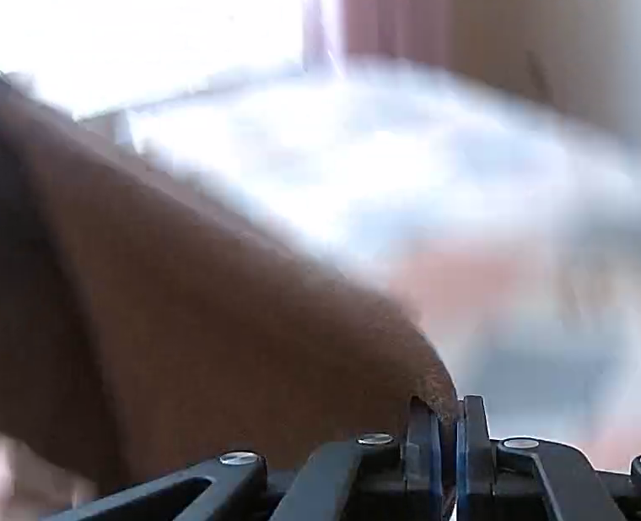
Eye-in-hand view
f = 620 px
Am I right that the spot at x=315, y=216 is closer to the camera than the spot at x=412, y=248, or not? Write 1 for yes and 0 for no. Answer: 0
In terms of distance from the camera, does the spot at x=555, y=231 exceed the spot at x=562, y=485? Write 1 for yes and 0 for no. Answer: 1
Camera-to-spot at x=612, y=53 range, in centimeters? Answer: 189.0 cm.
How far is the spot at x=104, y=17 from where the picture was taken, in centimeters? Answer: 231.2 cm.
